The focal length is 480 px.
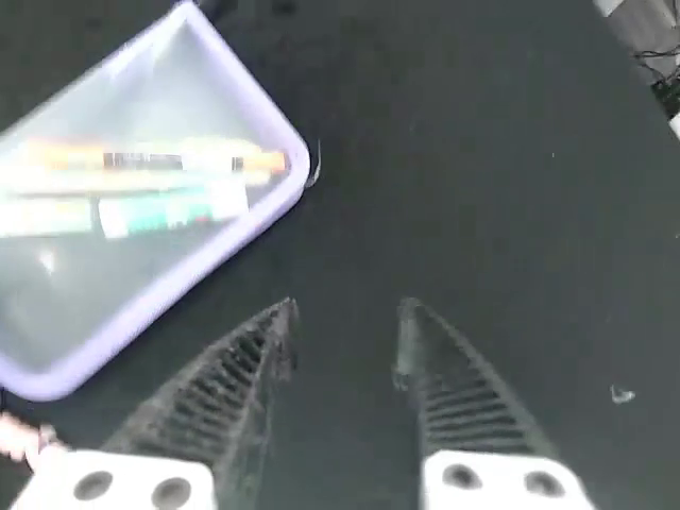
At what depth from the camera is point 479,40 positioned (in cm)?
34.7

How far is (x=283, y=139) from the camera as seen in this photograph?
299mm

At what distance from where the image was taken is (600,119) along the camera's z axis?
1.246 ft

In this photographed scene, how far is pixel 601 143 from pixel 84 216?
37.3cm

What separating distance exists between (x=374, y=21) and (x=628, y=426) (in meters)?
0.353

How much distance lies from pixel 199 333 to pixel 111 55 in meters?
0.176

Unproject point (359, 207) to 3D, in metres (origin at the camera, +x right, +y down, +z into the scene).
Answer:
(0.008, -0.032, 0.320)

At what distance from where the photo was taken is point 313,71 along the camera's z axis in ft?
1.024

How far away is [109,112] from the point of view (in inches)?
11.38

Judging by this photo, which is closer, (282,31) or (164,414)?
(164,414)

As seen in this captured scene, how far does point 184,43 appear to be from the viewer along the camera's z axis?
0.991ft

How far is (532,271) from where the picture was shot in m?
0.359

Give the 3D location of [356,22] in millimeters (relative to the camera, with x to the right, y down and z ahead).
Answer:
(6, -154, 318)

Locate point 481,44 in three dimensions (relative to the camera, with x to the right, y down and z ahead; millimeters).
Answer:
(97, -153, 348)

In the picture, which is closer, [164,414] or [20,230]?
[164,414]

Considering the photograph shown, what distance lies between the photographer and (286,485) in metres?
0.305

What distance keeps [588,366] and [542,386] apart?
0.137 ft

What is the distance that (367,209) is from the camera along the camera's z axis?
1.054ft

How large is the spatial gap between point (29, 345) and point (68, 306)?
29 millimetres

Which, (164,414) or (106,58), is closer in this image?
(164,414)
